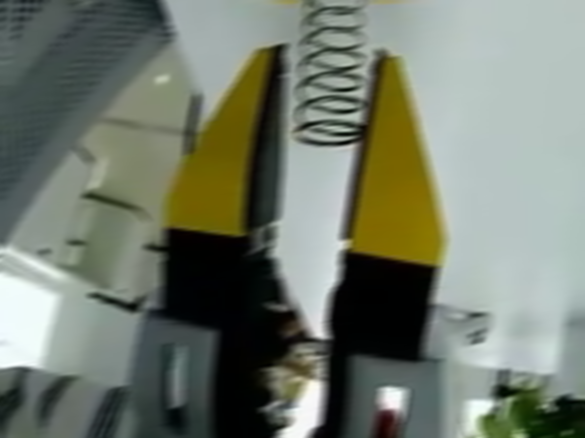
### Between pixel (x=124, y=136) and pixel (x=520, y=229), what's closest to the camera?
Pixel (x=520, y=229).

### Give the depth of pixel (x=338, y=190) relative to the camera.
13.7 inches.

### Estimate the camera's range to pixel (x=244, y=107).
3.9 inches.

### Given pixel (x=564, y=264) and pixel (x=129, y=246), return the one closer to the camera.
Pixel (x=564, y=264).

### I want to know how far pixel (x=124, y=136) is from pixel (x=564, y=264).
94.7 inches.

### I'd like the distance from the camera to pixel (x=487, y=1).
5.6 inches.

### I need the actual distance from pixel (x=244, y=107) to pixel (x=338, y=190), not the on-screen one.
10.0 inches.

